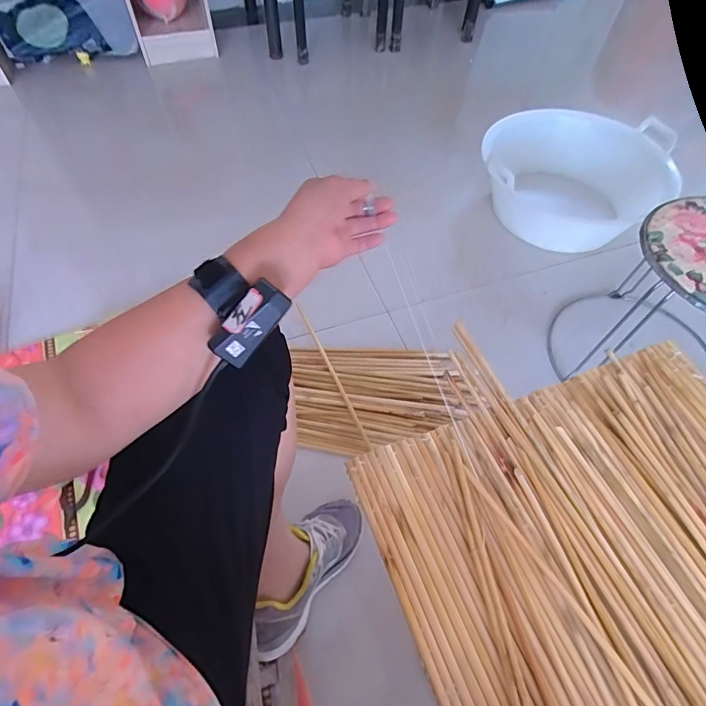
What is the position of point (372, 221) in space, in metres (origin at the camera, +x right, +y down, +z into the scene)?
(0.022, -0.144, 0.479)

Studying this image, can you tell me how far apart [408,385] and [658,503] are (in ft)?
1.615

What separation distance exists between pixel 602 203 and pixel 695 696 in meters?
1.112

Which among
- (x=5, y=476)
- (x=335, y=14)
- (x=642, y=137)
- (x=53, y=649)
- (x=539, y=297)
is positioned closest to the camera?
(x=53, y=649)

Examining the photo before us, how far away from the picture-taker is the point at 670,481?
0.449m

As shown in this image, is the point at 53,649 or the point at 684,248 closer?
the point at 53,649

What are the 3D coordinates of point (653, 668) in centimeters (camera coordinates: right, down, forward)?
(24.8, 26.1, 36.2)

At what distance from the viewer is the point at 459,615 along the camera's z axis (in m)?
0.393

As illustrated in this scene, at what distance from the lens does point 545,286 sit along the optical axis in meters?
1.088

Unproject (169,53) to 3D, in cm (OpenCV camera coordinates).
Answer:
(-82.8, -135.2, 197.4)

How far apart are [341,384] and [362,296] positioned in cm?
22.2

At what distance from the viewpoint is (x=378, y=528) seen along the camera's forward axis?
0.442 meters

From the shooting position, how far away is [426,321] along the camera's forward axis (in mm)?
1042

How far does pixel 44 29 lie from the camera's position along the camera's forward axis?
1.623 metres

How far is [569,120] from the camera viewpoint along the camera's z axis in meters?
1.264

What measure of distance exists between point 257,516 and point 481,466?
9.75 inches

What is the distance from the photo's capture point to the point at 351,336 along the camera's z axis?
1.032 m

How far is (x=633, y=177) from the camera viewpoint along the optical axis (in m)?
1.149

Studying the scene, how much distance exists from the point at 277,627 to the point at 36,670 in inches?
16.59

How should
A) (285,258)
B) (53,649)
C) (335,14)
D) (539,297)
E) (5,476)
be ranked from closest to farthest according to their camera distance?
(53,649) → (5,476) → (285,258) → (539,297) → (335,14)

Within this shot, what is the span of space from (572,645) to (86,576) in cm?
39.2

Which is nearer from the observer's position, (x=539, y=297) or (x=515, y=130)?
(x=539, y=297)

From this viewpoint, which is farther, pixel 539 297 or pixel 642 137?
pixel 642 137
